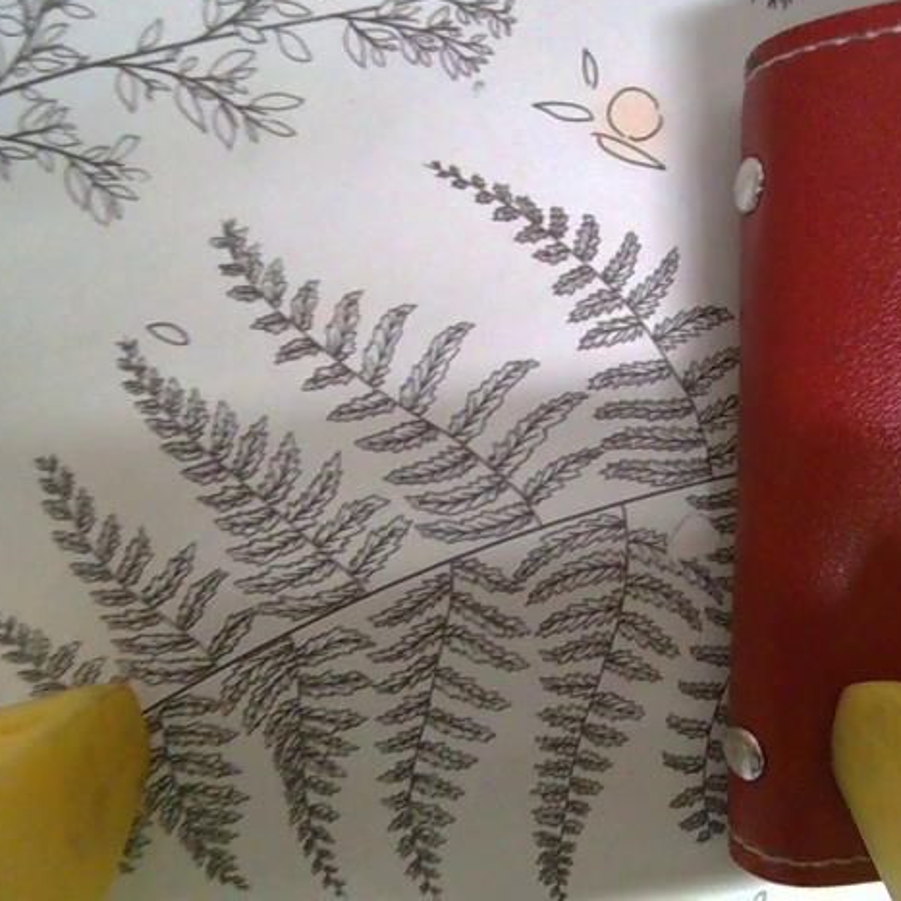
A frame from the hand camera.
**Measure the gap from the fingertips to the small metal stud at (741, 751).**
3.0 cm

